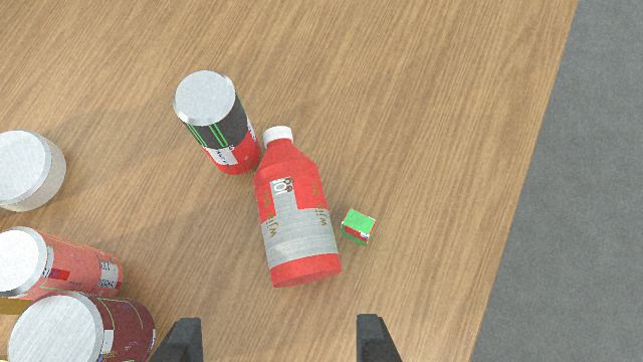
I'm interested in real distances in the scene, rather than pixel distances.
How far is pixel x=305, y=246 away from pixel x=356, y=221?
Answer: 5.4 cm.
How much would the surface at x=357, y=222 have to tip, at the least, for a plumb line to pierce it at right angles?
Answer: 0 deg.
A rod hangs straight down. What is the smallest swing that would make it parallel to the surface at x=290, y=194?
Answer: 86 deg.
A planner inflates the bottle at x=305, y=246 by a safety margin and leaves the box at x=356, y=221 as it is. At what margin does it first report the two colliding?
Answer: 0.8 cm.
